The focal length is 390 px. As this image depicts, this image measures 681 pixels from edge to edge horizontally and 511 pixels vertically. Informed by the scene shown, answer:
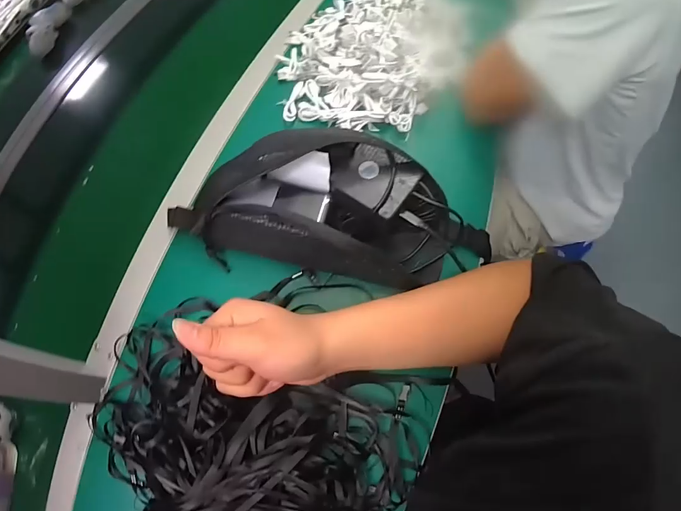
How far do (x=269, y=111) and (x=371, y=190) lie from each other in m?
0.213

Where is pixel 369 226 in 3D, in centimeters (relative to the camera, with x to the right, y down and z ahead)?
(3.2, -3.1, 41.6)

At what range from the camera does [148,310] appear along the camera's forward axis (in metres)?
0.397

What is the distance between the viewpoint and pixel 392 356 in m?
0.307

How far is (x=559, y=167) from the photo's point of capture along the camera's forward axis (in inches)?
20.87

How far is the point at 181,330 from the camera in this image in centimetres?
24.8

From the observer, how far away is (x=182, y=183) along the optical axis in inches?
17.93

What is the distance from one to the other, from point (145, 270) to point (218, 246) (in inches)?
4.04

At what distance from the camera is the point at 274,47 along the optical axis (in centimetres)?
53.8

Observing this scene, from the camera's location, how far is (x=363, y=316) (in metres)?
0.303

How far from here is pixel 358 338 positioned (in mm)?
295

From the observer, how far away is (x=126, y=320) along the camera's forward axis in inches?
15.62

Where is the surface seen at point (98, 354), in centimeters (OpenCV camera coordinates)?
(-28.4, 12.2, 38.2)

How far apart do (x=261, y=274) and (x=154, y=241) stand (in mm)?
143

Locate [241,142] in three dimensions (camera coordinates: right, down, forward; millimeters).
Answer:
(-129, -145, 476)
